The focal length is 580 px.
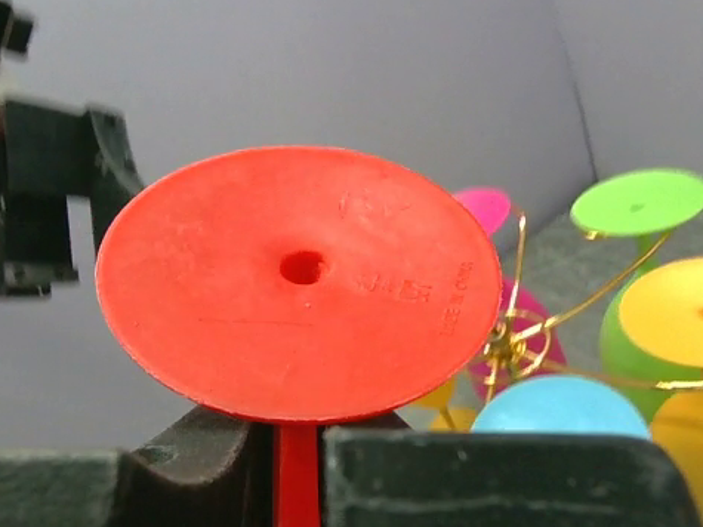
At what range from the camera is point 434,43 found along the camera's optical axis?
782 millimetres

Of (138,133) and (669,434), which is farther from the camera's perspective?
(138,133)

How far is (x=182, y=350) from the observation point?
91 mm

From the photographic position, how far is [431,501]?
1.25 inches

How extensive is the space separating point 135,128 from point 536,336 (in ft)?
1.651

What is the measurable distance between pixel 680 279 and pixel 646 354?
0.136 feet

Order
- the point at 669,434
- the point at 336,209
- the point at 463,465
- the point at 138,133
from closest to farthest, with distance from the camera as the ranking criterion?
the point at 463,465
the point at 336,209
the point at 669,434
the point at 138,133

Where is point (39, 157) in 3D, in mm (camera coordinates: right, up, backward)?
(-160, 54, -292)

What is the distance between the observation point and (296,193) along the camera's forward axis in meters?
0.123

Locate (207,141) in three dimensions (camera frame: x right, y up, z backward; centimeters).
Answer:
(-17.1, 14.5, -69.1)

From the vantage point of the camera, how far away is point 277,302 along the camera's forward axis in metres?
0.102

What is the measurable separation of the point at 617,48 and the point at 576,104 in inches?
5.27

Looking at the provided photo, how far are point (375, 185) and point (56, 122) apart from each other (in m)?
0.246

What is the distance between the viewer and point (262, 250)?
0.110 metres

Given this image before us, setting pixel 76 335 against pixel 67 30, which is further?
pixel 76 335

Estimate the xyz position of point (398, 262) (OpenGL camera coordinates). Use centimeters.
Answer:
(0.9, 0.0, -11.0)

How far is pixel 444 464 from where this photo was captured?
0.034 meters

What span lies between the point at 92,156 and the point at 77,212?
0.376 metres

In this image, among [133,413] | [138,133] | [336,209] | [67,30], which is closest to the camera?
[336,209]

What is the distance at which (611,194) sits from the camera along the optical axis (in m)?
0.376

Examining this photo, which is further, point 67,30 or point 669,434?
point 67,30

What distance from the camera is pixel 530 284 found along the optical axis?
0.851m

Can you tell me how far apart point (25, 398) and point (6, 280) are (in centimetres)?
51.0
